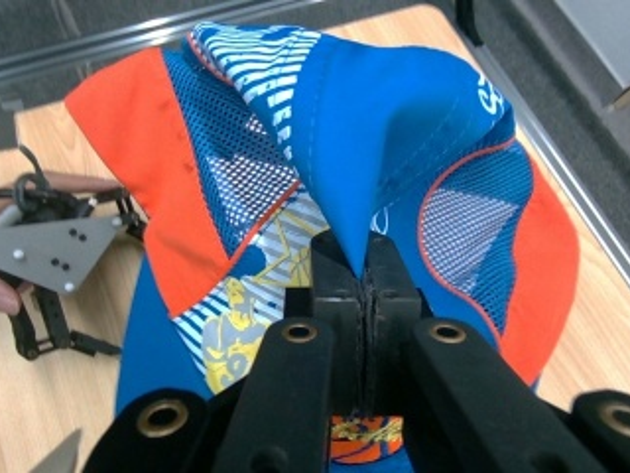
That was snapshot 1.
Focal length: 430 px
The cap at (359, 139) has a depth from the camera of 9.6 cm.
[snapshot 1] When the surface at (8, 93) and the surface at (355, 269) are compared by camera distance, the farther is the surface at (8, 93).
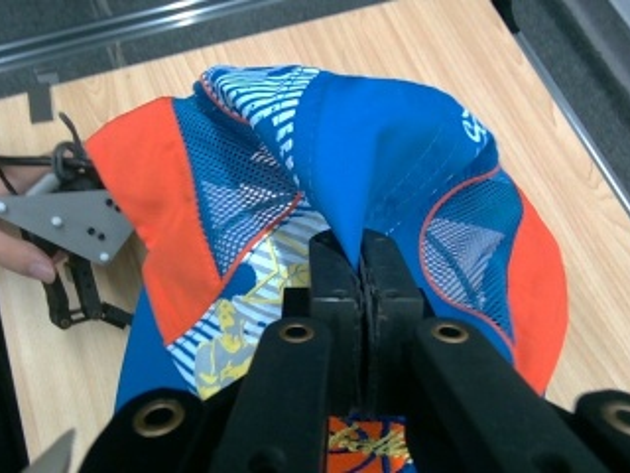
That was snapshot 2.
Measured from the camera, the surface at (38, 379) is 34.6 cm away.
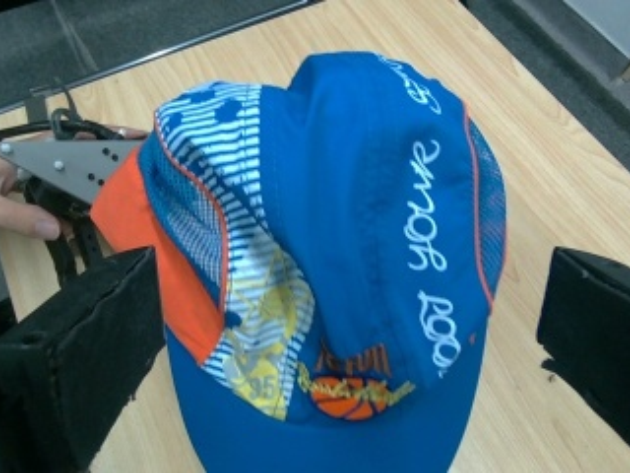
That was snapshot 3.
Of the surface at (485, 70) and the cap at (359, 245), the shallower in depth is the cap at (359, 245).
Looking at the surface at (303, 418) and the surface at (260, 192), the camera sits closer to the surface at (260, 192).
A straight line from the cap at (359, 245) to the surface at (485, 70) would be 45.5 cm long.
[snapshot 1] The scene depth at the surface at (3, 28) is 117.7 cm.
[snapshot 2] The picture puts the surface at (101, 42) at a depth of 120.9 cm.
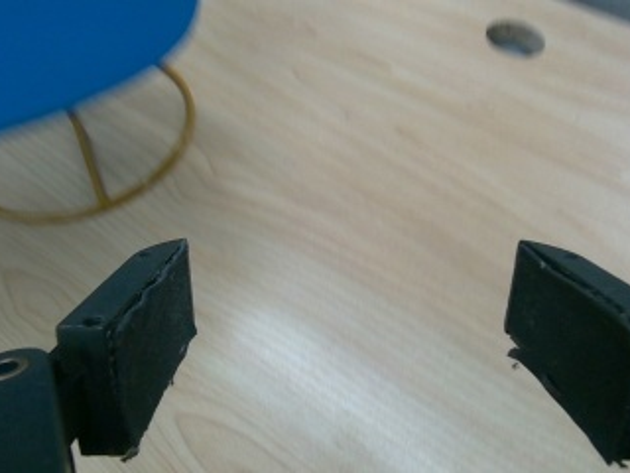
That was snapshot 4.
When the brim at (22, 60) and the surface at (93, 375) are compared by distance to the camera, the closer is the surface at (93, 375).
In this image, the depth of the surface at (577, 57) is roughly 35.0 cm.
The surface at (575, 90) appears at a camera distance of 32.9 cm.
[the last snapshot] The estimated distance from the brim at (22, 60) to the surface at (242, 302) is 14.4 cm.
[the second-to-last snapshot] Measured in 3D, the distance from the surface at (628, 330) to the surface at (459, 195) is 9.5 cm.
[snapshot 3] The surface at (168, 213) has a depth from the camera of 17.4 cm.
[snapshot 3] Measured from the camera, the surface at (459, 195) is 16.0 cm away.
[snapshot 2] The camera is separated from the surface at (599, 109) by 124.5 cm.
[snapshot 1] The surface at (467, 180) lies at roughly 13.8 cm from the camera.
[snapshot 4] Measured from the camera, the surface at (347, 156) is 28.3 cm away.
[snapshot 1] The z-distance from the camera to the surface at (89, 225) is 27.7 cm.
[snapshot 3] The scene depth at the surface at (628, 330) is 7.0 cm.
